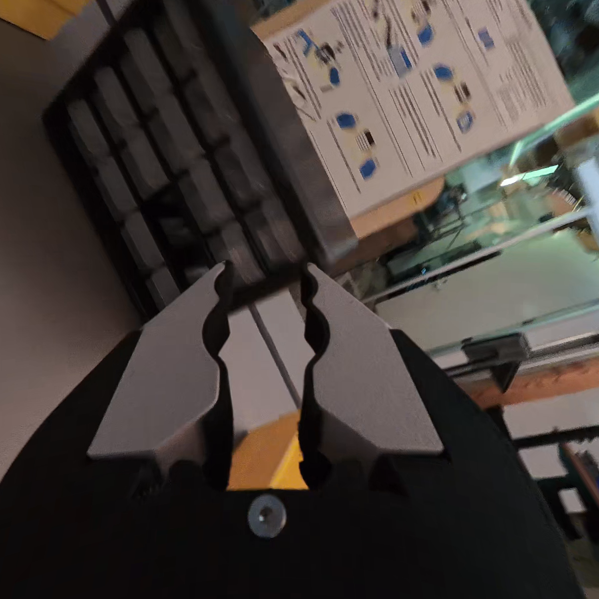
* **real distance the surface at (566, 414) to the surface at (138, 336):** 5.3 m.
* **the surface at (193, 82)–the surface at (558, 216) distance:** 4.5 m.
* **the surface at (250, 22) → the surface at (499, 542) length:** 4.1 m.
